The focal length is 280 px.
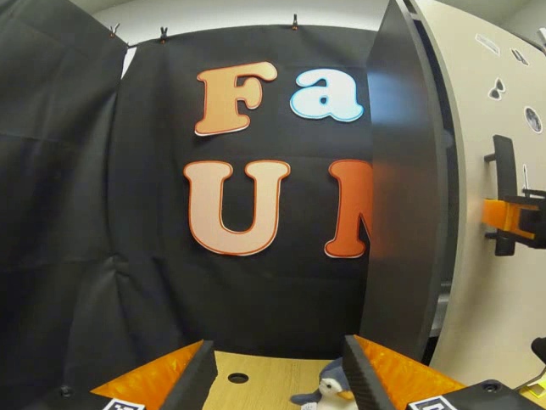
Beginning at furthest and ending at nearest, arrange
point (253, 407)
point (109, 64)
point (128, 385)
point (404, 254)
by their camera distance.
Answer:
point (109, 64) → point (253, 407) → point (404, 254) → point (128, 385)

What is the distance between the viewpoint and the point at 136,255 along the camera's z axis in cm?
79.3

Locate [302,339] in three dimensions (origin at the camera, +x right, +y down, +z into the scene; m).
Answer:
(0.086, 0.465, 0.740)

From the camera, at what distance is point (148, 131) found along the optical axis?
833 millimetres

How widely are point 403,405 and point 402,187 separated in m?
0.42

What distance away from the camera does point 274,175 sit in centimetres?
78.9

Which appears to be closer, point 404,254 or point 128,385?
point 128,385

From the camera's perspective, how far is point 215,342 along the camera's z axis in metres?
0.79

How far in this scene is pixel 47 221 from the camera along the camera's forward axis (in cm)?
53.6

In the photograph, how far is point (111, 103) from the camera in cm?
77.6

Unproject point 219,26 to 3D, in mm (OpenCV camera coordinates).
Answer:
(-230, -846, 893)

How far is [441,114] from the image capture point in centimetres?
29.1

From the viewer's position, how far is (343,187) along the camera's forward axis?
29.56 inches

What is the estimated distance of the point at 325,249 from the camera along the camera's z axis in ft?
2.44

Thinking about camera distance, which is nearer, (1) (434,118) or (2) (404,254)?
(1) (434,118)

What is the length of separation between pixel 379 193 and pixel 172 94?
0.78 m

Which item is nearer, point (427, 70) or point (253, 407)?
point (427, 70)

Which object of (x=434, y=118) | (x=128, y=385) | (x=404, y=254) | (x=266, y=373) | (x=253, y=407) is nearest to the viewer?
(x=128, y=385)

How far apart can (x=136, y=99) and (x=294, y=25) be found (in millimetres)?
666

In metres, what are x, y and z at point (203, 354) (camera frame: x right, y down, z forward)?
(-0.038, 0.088, 0.121)

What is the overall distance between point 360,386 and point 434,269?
250 millimetres

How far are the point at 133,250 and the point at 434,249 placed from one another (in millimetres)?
823

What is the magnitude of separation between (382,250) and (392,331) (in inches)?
7.61
